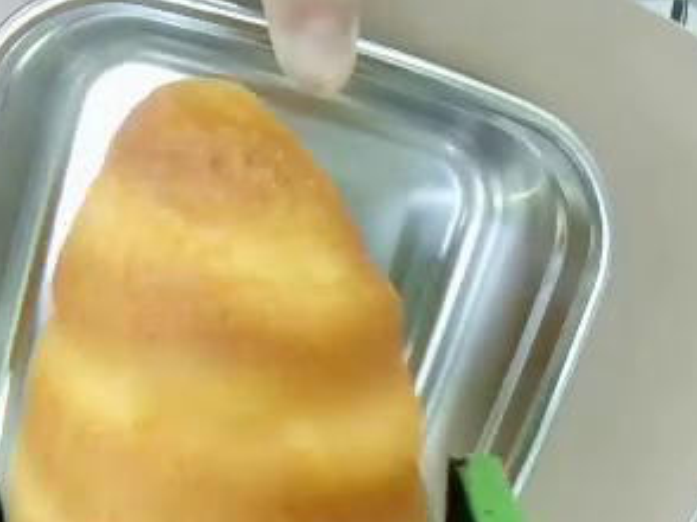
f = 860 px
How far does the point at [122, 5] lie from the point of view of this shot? It's 142 mm away.
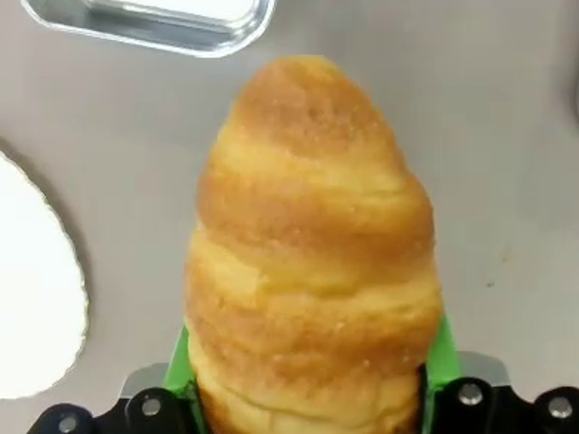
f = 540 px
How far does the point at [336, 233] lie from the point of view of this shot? It's 97 mm away.
